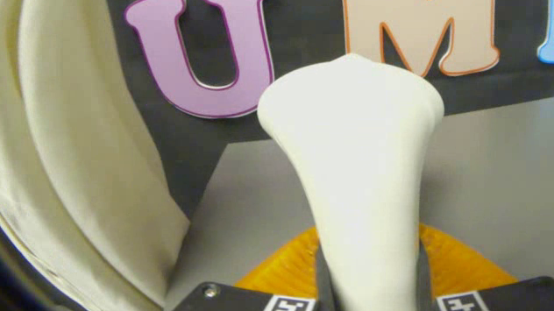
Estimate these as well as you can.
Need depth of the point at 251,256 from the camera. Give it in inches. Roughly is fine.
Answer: approximately 10 in
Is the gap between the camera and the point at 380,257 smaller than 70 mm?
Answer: no
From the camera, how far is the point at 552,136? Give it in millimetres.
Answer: approximately 273 mm
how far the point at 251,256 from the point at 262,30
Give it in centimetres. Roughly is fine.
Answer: approximately 39 cm
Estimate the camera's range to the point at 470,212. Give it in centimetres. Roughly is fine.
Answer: approximately 23 cm
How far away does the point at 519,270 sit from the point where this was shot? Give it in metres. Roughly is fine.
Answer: approximately 0.16 m
